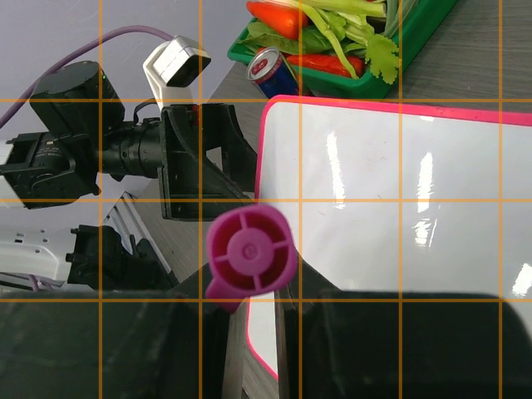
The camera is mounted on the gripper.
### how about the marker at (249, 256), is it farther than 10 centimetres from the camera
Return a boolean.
False

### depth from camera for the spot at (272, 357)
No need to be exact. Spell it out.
Thirty-four centimetres.

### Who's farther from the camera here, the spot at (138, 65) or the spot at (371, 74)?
The spot at (138, 65).

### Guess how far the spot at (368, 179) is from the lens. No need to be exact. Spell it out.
Twenty-three centimetres.

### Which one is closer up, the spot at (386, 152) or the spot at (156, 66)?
The spot at (386, 152).

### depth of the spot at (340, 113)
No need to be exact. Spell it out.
Twenty-three centimetres.

